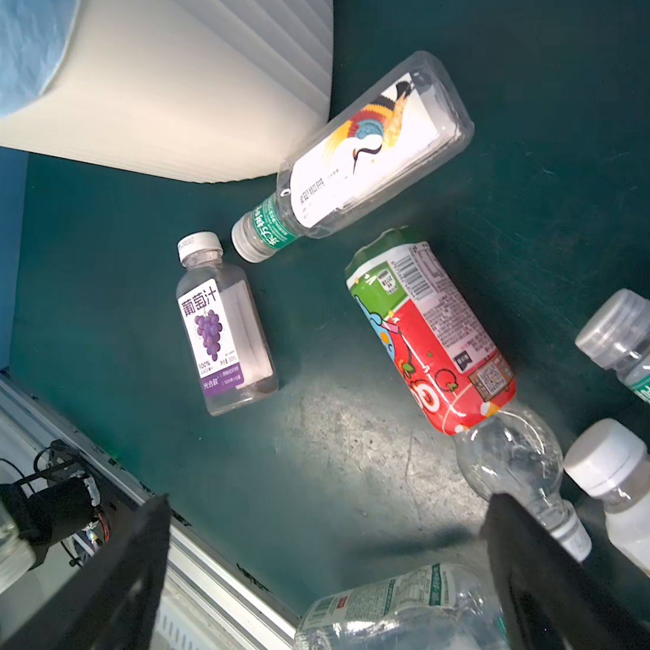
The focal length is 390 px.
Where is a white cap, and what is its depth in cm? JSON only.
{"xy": [607, 449], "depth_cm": 21.1}
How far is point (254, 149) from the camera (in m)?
0.293
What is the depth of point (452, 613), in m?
0.254
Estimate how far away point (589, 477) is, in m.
0.214
